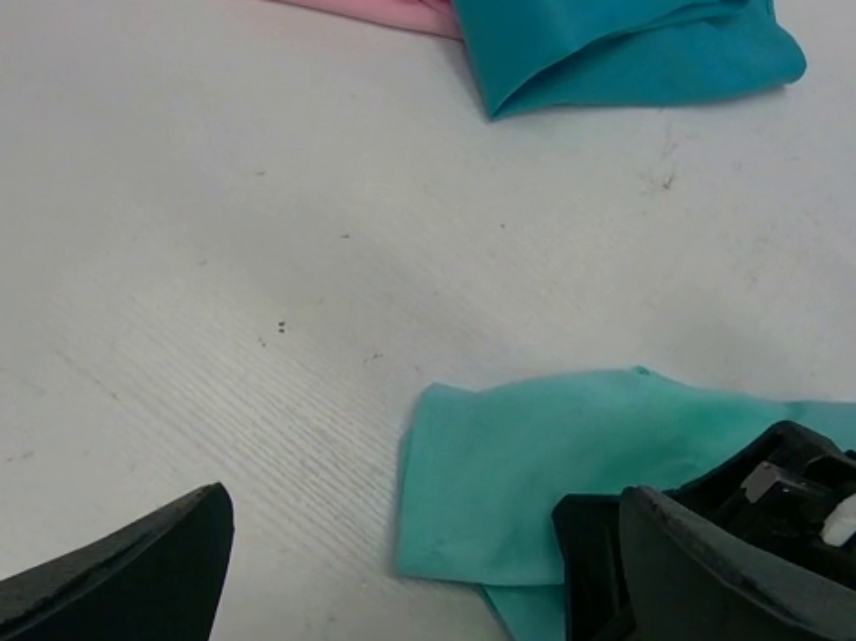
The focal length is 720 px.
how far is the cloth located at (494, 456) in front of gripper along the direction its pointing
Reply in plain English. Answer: About 9.5 cm, forward only.
